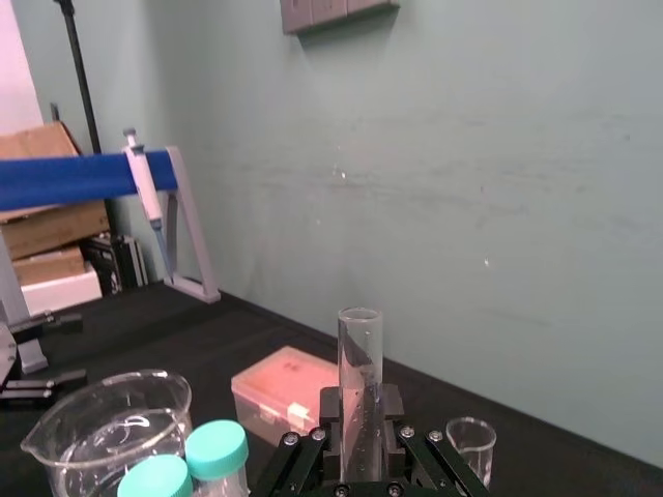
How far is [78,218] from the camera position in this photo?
5.515 feet

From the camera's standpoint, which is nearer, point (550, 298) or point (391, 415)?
point (391, 415)

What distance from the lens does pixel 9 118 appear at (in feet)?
7.187

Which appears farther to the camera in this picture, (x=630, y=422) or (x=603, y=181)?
(x=630, y=422)

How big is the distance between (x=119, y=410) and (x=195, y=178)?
1097 mm

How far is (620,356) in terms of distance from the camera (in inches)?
23.65

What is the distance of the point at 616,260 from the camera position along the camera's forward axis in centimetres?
57.2

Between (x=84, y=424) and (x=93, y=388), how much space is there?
24 millimetres

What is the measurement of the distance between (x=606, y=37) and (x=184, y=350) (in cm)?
70.2

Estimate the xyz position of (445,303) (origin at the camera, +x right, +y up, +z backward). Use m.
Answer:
(0.212, -0.094, -0.784)

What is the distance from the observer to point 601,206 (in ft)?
1.869

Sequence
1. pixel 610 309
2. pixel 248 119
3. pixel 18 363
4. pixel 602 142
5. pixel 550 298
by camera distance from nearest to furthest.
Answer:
pixel 18 363
pixel 602 142
pixel 610 309
pixel 550 298
pixel 248 119

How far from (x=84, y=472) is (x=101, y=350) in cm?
41.7

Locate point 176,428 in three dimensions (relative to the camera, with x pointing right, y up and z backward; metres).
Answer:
(-0.102, -0.111, -0.259)

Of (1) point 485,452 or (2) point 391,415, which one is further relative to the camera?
(1) point 485,452

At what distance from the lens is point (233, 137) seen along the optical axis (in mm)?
1105

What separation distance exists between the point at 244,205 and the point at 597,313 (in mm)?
874

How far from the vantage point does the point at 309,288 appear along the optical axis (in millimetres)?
1055

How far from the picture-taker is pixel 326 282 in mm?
1004

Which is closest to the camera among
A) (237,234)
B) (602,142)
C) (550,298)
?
(602,142)

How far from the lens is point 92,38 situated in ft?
5.109

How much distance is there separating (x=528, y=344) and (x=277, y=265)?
66.4cm

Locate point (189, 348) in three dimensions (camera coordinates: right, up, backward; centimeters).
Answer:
(-21.1, -13.4, -58.5)
